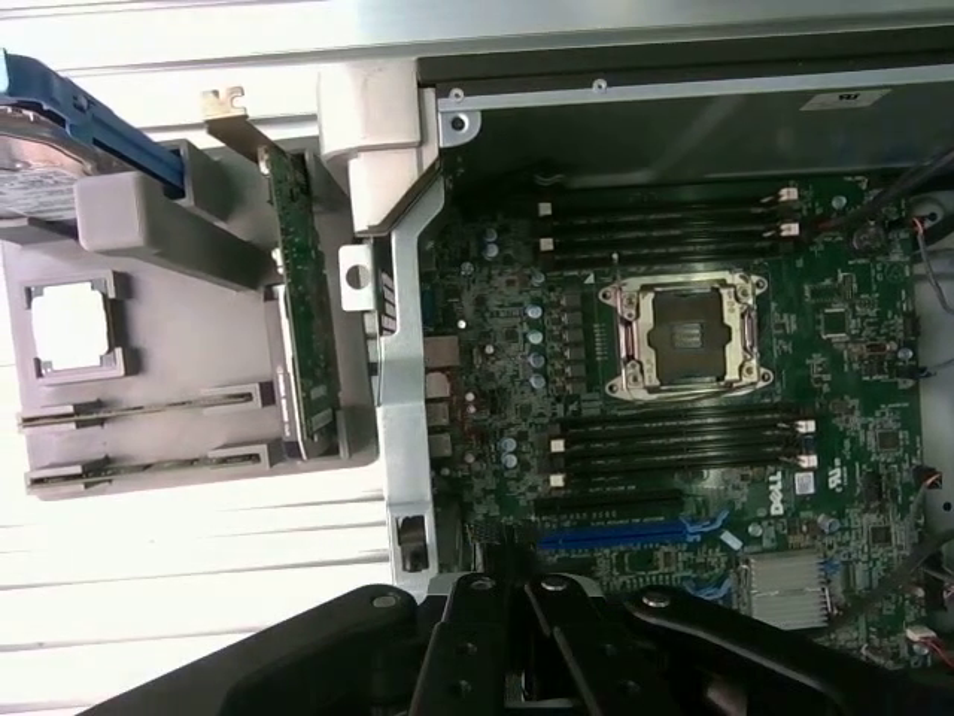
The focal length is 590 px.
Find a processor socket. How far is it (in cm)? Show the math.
Position in the image: (686, 336)
Endpoints: (617, 340), (755, 331)
Size in the image = sqrt((755 - 617)**2 + (340 - 331)**2) = 138 px
Real size ~ 8.4 cm
Distance = focal length * real size / size in the image = 590 * 8.4 / 138 = 35.9 cm
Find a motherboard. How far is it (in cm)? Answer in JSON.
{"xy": [880, 433], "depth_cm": 35.7}
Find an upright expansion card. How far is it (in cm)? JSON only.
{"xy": [297, 312], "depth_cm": 29.4}
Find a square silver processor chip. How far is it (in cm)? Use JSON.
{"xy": [73, 324], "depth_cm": 34.8}
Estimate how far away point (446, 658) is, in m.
0.082
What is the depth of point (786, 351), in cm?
35.6
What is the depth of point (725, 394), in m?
0.354
